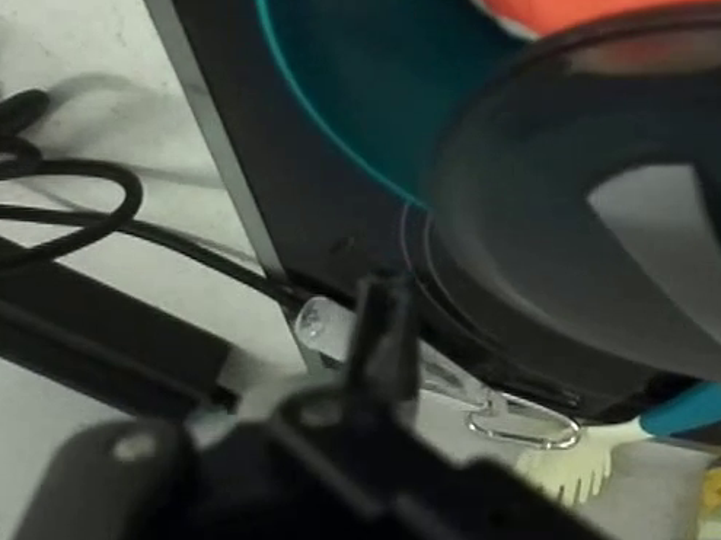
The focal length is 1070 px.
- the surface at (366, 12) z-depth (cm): 19
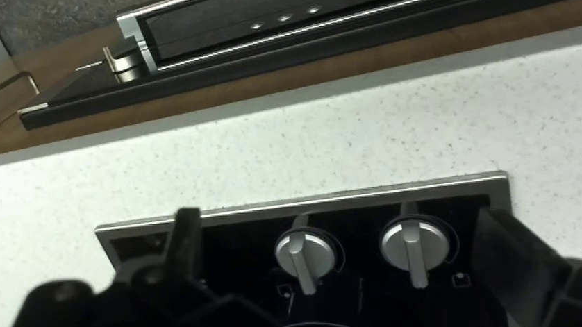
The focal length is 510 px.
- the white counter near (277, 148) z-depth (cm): 33
